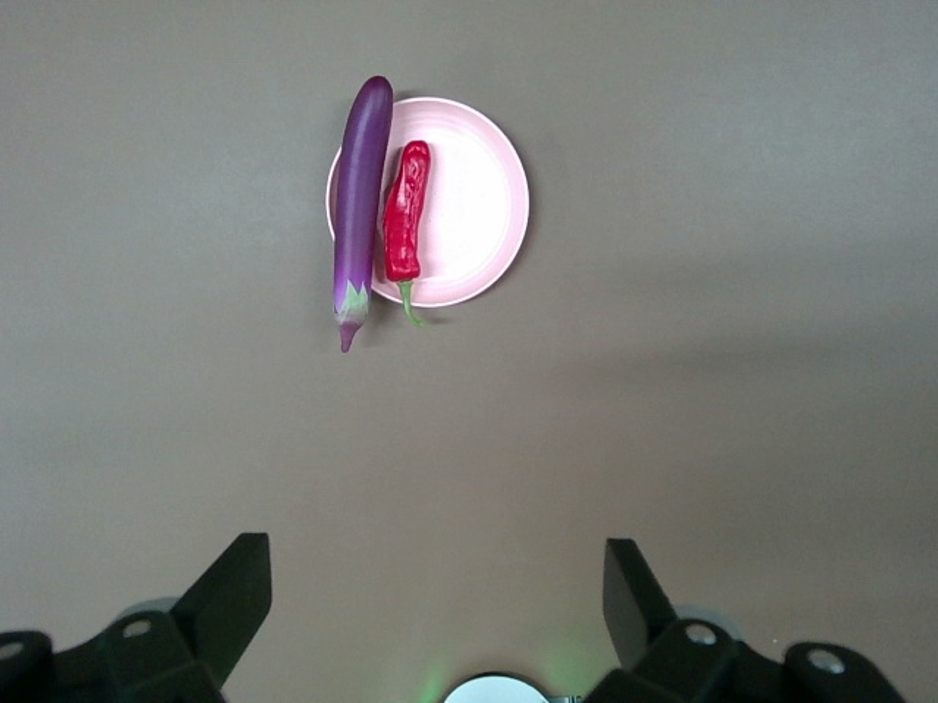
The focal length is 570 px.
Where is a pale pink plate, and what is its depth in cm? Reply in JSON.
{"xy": [474, 223], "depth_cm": 57.5}
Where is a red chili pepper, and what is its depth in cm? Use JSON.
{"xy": [405, 198], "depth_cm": 53.5}
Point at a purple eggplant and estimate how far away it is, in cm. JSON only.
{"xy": [362, 153], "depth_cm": 50.3}
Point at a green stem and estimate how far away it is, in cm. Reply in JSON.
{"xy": [405, 284], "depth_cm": 56.6}
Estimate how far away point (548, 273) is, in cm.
58.5
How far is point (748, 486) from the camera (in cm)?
62.9
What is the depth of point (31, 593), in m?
0.695
